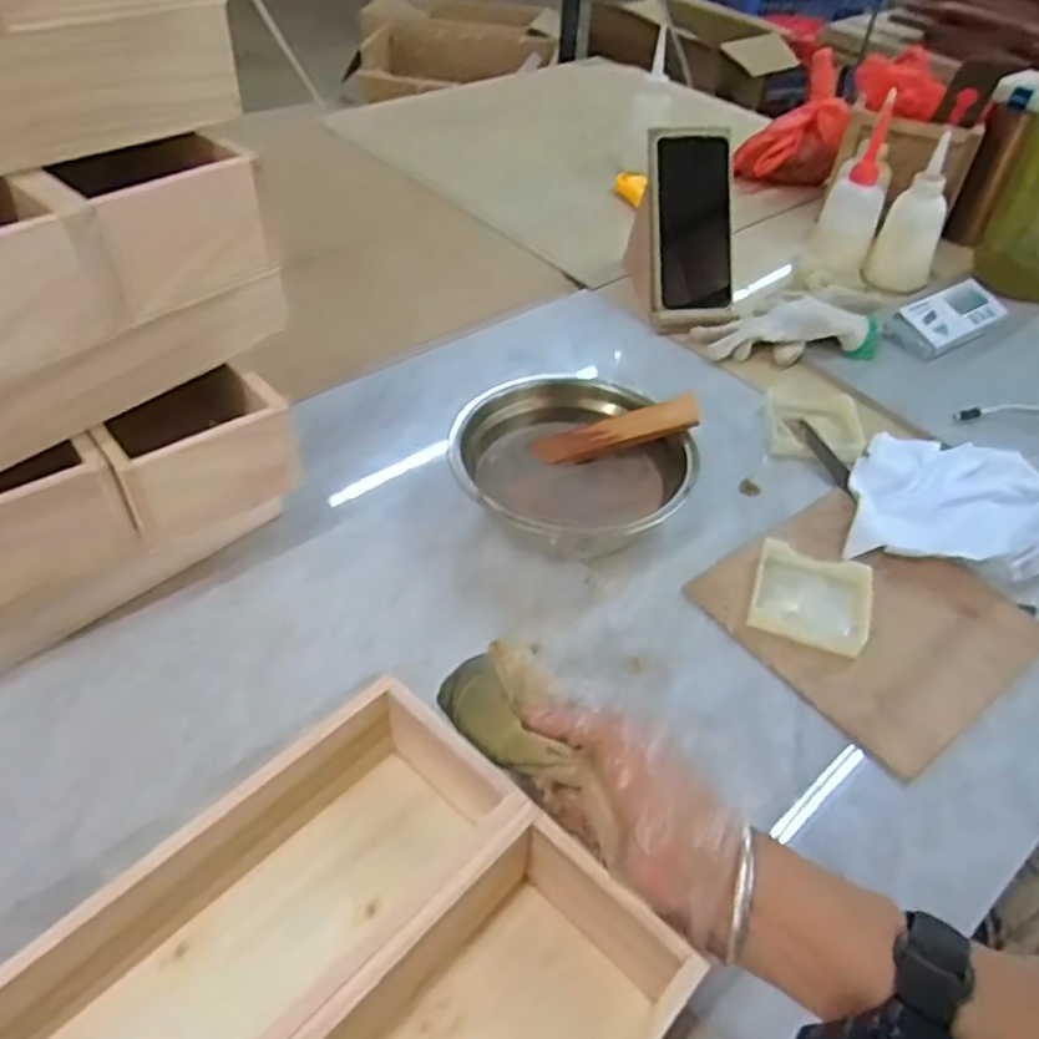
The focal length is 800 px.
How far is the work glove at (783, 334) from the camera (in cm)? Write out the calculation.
Edges: (690, 340), (871, 319)
True size across the view ≈ 17.9 cm
Size in the image = sqrt((871 - 690)^2 + (340 - 319)^2) = 182 px
Depth = focal length * true size / size in the image = 800 * 17.9 / 182 = 78.7 cm
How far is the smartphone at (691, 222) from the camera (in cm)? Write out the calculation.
Edges: (689, 132), (693, 310)
True size across the view ≈ 17.5 cm
Size in the image = sqrt((693 - 689)^2 + (310 - 132)^2) = 178 px
Depth = focal length * true size / size in the image = 800 * 17.5 / 178 = 78.7 cm
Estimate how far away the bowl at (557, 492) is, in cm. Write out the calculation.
Edges: (449, 463), (699, 463)
True size across the view ≈ 18.3 cm
Size in the image = 699 - 449 = 250 px
Depth = focal length * true size / size in the image = 800 * 18.3 / 250 = 58.6 cm
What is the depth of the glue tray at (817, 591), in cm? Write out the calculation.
Edges: (753, 582), (872, 615)
True size across the view ≈ 8.3 cm
Size in the image = sqrt((872 - 753)^2 + (615 - 582)^2) = 123 px
Depth = focal length * true size / size in the image = 800 * 8.3 / 123 = 54.0 cm
